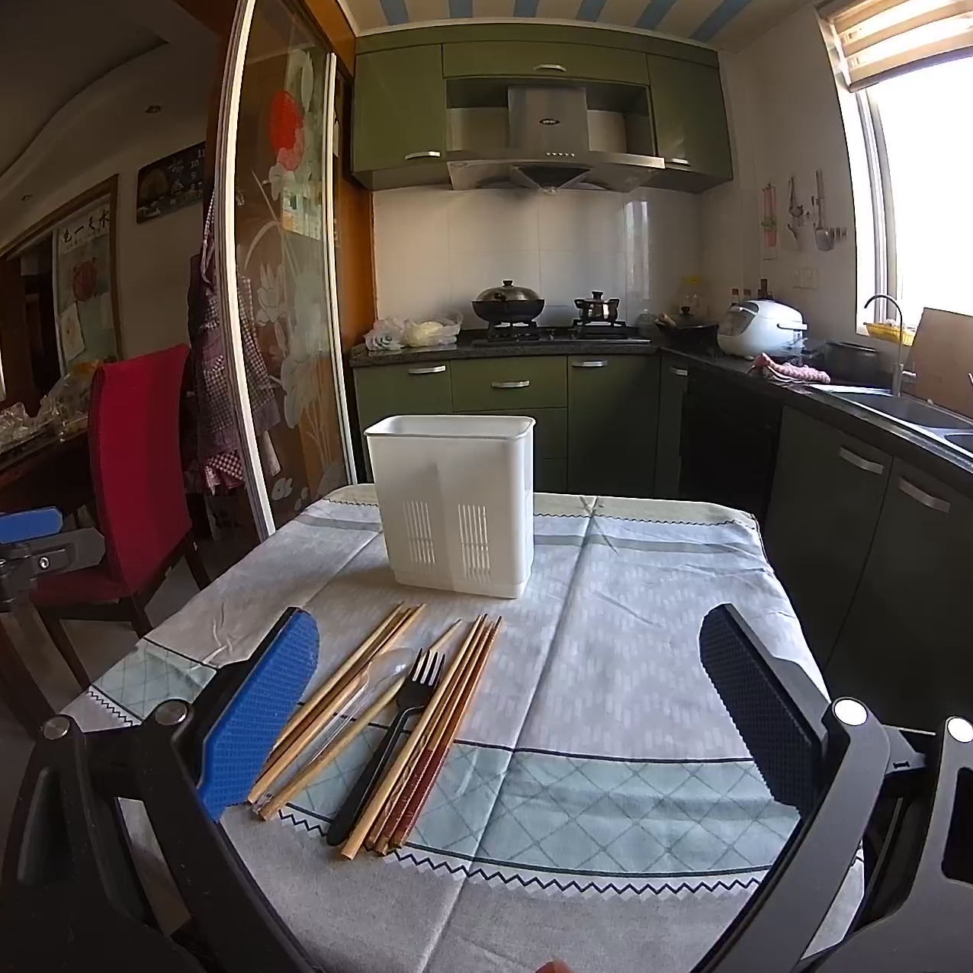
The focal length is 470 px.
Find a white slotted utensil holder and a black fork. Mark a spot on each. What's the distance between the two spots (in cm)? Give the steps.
White slotted utensil holder: pixel (457, 499), depth: about 39.7 cm
Black fork: pixel (392, 735), depth: about 27.9 cm
Gap in the image plane: about 16.1 cm
Depth gap = 39.7 - 27.9 = 11.8 cm
Total distance = sqrt(gap in the image plane^2 + depth gap^2) = sqrt(16.1^2 + 11.8^2) = 20.0 cm
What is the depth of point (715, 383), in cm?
134.8
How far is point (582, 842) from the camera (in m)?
0.201
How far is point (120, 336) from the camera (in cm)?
214.8
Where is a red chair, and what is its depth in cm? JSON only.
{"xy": [141, 453], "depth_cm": 93.2}
